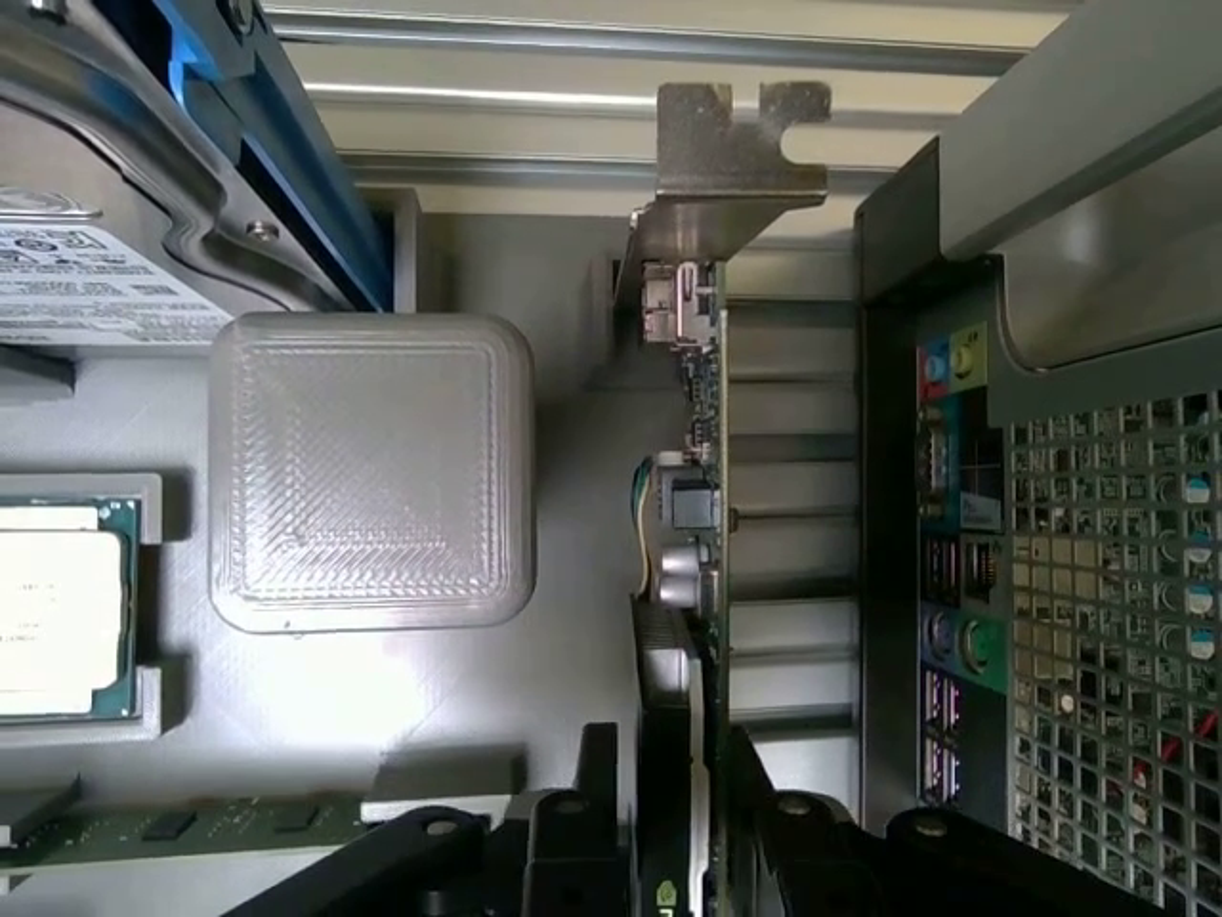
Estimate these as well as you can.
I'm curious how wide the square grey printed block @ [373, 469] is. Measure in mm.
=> 28 mm.
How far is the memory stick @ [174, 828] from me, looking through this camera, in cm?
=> 17.4 cm.
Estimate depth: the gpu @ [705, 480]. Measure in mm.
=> 131 mm.
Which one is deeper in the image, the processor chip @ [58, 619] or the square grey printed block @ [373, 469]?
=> The processor chip.
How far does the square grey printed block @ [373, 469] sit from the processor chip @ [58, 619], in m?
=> 0.159 m.
